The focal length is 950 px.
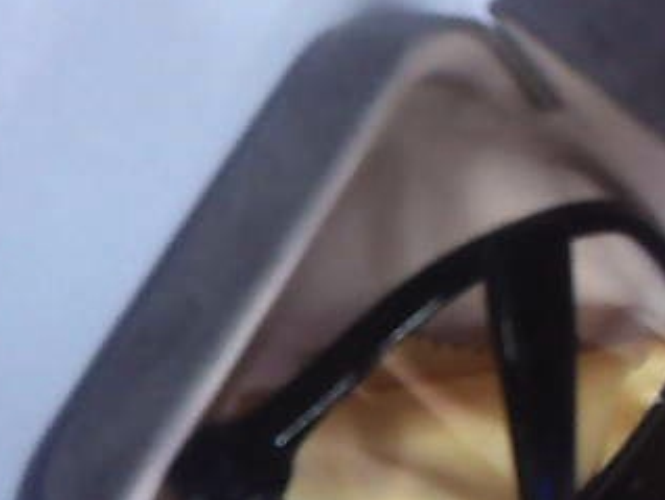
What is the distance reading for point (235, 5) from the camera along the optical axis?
9.2cm

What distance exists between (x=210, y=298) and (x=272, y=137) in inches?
0.70

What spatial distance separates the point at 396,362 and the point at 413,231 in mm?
16

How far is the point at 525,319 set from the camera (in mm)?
110

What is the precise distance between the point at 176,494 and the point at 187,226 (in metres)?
0.027

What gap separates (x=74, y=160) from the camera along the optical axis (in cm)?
8.7

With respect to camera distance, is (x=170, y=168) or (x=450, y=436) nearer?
(x=170, y=168)

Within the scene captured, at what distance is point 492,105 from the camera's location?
11.0 centimetres

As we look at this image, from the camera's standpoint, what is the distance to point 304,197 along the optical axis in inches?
3.72

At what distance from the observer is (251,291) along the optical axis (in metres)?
0.093

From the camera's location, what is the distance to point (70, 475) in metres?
0.093

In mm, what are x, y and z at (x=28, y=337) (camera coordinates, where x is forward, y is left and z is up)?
(90, 29, -8)

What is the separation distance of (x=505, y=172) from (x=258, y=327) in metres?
0.037

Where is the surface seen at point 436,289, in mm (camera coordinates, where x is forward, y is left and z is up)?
(107, -12, -5)

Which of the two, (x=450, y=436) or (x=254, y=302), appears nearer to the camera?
(x=254, y=302)

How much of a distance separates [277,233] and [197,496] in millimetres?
28

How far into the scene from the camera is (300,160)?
0.313 feet

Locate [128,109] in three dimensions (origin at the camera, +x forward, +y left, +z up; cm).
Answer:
(8.9, 1.9, 1.3)

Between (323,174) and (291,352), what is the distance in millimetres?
21

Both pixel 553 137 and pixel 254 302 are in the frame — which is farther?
pixel 553 137

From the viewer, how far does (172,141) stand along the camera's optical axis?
0.093m
